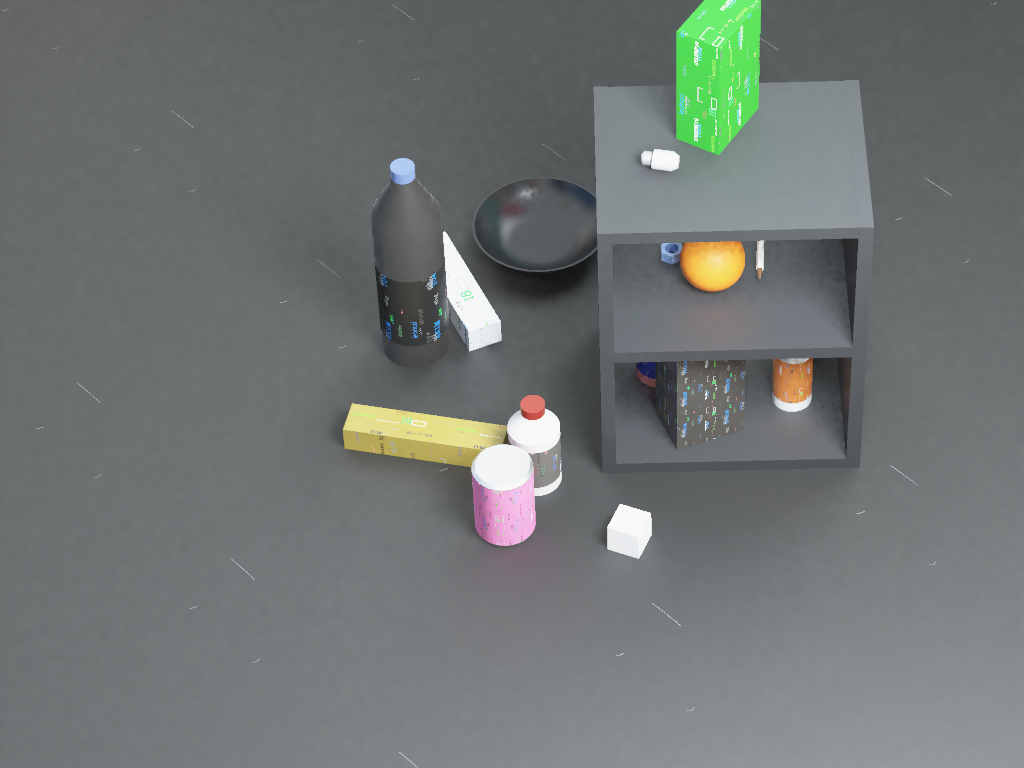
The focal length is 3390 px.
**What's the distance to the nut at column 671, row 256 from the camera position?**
13.5 ft

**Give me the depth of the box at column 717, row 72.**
12.7 ft

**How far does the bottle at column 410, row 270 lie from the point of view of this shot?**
13.8 ft

